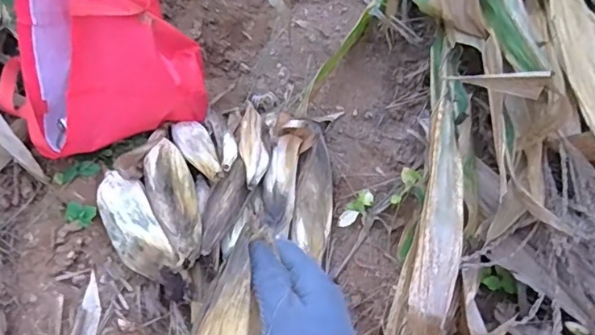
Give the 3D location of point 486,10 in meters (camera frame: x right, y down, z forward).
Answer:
(0.310, -0.258, 0.850)

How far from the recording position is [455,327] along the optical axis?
71.5cm

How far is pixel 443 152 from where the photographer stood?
2.313ft

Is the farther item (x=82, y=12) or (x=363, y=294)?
(x=363, y=294)

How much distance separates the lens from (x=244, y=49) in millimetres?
1217

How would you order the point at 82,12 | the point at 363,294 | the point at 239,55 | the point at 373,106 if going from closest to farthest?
the point at 82,12 → the point at 363,294 → the point at 373,106 → the point at 239,55

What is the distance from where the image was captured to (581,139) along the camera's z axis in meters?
0.72

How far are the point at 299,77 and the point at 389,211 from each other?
408 mm

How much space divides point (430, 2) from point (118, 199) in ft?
2.08

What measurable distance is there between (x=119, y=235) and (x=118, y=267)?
5.6cm

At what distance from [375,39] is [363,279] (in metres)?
0.54

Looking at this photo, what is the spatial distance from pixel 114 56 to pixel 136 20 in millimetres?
66

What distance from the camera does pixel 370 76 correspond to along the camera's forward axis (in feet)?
3.57

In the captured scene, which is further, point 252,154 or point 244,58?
point 244,58

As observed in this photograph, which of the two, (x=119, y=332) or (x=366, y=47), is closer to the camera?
(x=119, y=332)

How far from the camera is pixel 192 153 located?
0.88 metres

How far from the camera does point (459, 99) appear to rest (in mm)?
843

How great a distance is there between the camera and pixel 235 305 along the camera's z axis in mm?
334

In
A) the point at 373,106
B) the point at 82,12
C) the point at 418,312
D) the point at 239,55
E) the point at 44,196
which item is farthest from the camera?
the point at 239,55

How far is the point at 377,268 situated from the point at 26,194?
0.61m

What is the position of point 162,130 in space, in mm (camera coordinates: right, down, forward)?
(-250, -68, 962)

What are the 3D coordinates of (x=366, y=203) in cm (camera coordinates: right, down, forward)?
(11.5, 6.0, 86.9)

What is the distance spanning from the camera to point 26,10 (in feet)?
2.73
